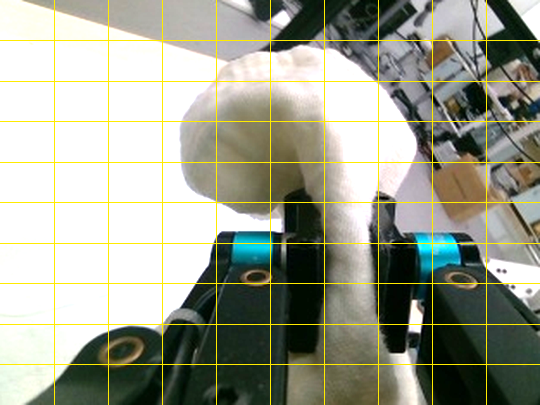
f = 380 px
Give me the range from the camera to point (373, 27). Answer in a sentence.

The depth is 334.7 centimeters.

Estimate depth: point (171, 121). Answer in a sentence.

The depth is 40.3 centimeters.

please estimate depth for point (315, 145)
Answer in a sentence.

That's 9.5 centimeters.

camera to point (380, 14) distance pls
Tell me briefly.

328.8 centimeters, roughly.

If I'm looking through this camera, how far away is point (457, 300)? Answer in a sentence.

The depth is 6.2 centimeters.

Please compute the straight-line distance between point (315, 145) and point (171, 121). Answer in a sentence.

I get 33.6 centimeters.

